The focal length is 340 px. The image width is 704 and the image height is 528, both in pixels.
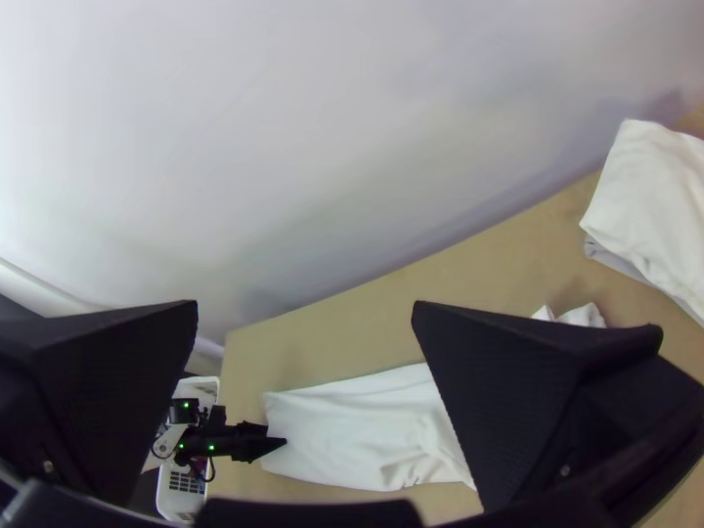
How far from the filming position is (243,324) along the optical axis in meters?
1.043

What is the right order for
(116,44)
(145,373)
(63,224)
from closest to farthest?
(145,373) < (116,44) < (63,224)

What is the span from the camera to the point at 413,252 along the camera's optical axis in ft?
2.295

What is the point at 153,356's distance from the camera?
0.229 ft

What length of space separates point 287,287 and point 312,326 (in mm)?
184

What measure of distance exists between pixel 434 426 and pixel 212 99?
537 millimetres

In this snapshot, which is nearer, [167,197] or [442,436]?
[442,436]

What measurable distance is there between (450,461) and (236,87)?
1.841 ft

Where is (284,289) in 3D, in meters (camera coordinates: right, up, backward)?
(-0.172, -0.068, -0.847)

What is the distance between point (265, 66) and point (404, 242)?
429 millimetres

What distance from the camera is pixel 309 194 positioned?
552 mm

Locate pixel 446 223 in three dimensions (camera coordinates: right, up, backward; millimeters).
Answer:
(179, 73, -615)

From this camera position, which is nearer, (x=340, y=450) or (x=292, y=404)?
(x=340, y=450)

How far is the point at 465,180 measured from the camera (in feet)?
1.704

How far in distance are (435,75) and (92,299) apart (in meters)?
1.231

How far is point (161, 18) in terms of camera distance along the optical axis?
0.261 m

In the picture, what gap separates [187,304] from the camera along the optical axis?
87mm

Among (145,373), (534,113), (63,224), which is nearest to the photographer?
(145,373)

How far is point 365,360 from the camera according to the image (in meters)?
0.555

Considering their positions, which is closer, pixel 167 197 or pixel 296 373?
pixel 167 197

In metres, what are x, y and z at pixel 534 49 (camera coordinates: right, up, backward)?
(0.244, 0.258, -0.315)

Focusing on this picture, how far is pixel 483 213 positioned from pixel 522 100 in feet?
0.783

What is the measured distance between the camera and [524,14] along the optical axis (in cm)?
27.4
